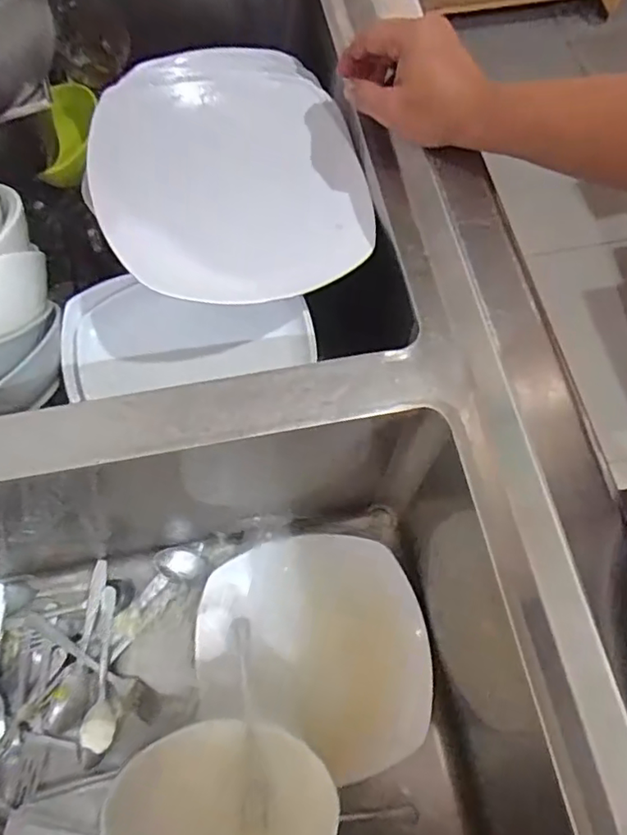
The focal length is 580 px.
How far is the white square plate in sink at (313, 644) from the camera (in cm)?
59.4
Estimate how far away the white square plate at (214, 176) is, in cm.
50.3
